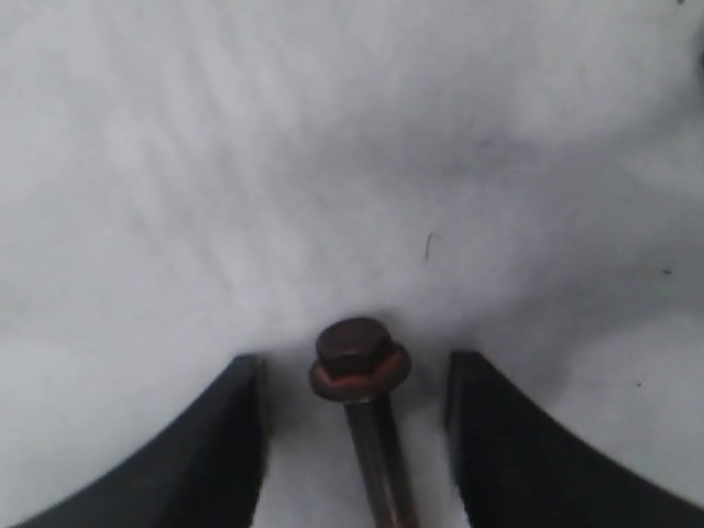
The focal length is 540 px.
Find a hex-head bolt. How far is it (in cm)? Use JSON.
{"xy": [360, 365], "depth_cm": 10.1}
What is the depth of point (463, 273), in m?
0.11
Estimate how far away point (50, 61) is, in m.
0.10
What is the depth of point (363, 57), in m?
0.10
